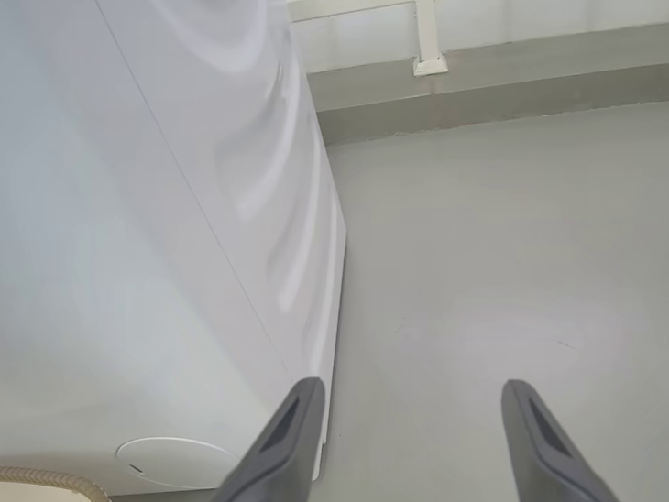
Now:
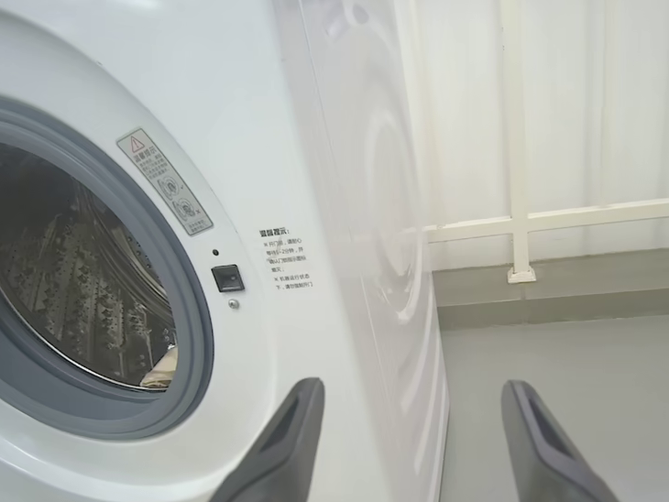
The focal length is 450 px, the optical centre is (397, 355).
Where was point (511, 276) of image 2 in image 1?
[418, 66]
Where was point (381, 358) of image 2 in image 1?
[161, 110]
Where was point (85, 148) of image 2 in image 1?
out of view
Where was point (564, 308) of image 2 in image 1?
[480, 106]
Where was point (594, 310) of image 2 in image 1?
[515, 107]
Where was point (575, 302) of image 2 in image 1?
[493, 97]
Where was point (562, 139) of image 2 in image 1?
out of view
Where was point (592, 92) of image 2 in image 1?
out of view
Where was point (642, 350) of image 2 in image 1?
[570, 152]
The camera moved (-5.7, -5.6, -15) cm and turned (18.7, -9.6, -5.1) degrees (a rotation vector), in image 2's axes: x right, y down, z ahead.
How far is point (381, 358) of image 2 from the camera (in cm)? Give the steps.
In image 1: (161, 110)
Lens distortion: small
Without the rotation = (161, 110) rotated by (-18.7, 9.6, 5.1) degrees = (283, 273)
Shift in x = 283 - 381 = -98 px
Pixels from centre = 283 - 397 = -114 px
Depth = (focal length * move right - pixels from centre * move ahead) / shift = (450 * (-5.7) - (-114) * (-15)) / (-98) = (-2565 - 1710) / (-98) = -4275 / (-98) = 43.6 cm
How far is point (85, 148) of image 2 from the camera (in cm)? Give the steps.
In image 1: out of view, so can't triangulate
Depth: about 33.2 cm
